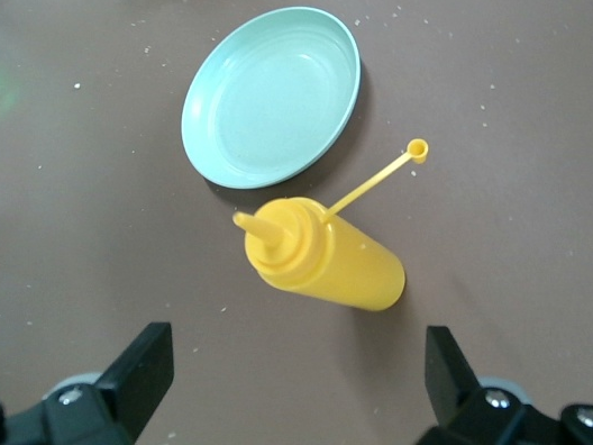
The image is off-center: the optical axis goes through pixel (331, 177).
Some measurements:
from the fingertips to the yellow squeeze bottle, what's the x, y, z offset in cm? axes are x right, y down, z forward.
(0.0, -2.5, 3.4)

